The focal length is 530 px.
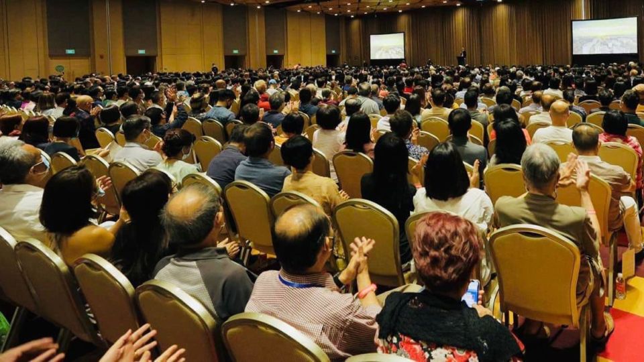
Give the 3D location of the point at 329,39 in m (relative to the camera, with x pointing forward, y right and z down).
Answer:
(35.47, 0.47, -9.42)

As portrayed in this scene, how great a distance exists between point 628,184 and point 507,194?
844 mm

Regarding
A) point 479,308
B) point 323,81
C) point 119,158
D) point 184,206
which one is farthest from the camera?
point 323,81

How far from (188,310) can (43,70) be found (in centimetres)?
2173

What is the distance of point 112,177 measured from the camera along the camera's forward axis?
481 centimetres

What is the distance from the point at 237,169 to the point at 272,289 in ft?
8.19

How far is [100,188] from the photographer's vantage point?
3.59 metres

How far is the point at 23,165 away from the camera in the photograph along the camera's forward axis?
346cm

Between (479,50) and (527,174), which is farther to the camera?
(479,50)

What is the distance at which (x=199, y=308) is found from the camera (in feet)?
6.41

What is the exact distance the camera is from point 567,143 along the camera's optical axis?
490cm

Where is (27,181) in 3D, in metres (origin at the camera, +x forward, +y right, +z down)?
(3.55, -1.96, 0.00)

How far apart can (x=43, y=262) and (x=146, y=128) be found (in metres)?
2.99

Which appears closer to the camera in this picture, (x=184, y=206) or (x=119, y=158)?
(x=184, y=206)

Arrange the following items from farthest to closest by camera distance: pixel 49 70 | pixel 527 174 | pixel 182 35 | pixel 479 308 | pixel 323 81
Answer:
pixel 182 35, pixel 49 70, pixel 323 81, pixel 527 174, pixel 479 308

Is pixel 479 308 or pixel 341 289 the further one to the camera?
pixel 341 289

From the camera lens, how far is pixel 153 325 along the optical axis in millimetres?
2201

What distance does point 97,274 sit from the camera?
7.65 ft

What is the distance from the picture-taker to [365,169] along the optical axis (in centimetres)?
473

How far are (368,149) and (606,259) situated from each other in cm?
223

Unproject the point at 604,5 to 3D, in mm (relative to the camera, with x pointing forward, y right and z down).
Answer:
(25203, 13333, -8303)

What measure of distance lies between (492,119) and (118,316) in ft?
20.6

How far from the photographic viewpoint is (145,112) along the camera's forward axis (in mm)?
7750
